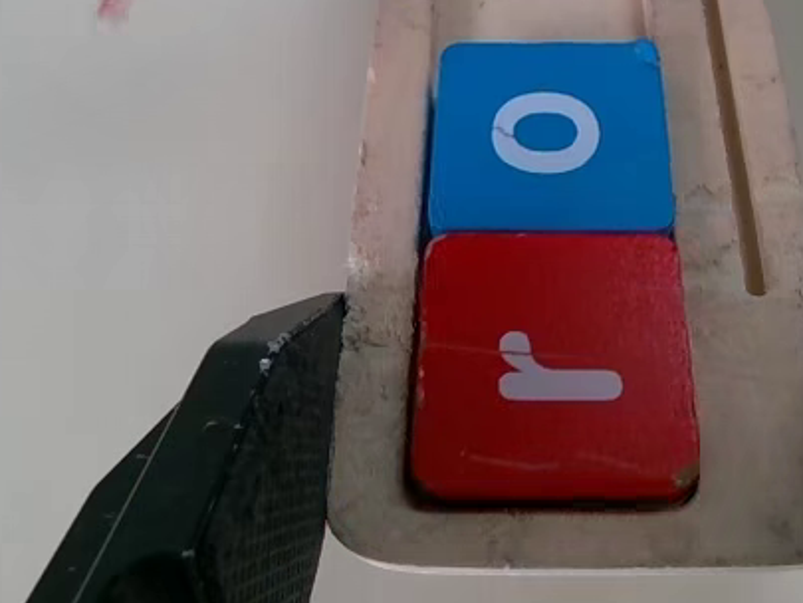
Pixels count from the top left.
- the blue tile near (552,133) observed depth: 0.105m
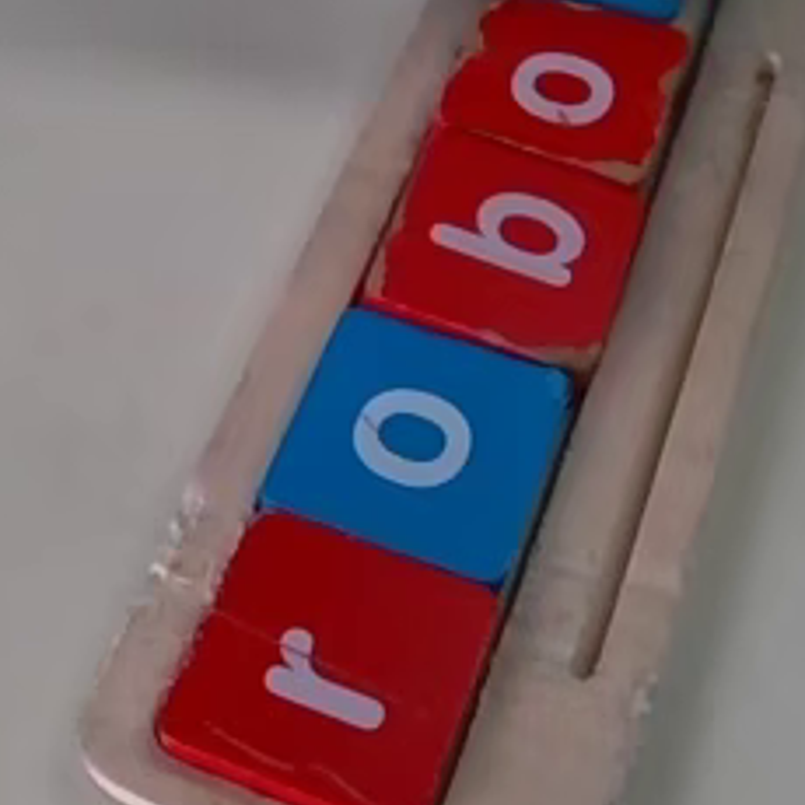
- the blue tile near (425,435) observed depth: 0.169m
